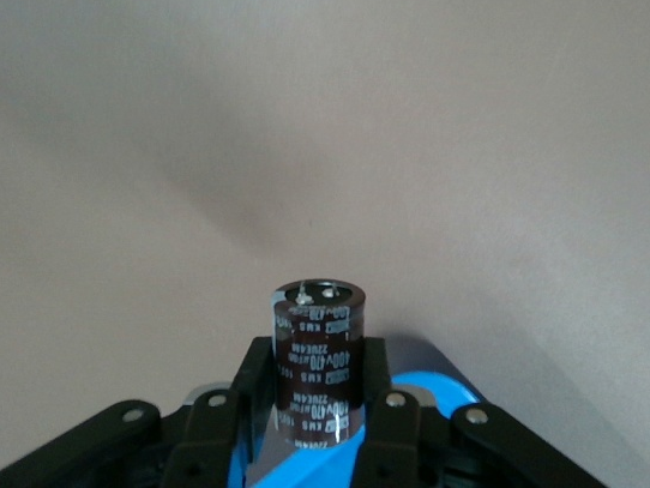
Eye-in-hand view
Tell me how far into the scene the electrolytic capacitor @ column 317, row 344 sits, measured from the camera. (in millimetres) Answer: Approximately 137 millimetres
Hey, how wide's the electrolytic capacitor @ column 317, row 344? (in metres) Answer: Approximately 0.027 metres
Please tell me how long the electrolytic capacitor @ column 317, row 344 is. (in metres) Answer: Approximately 0.052 metres
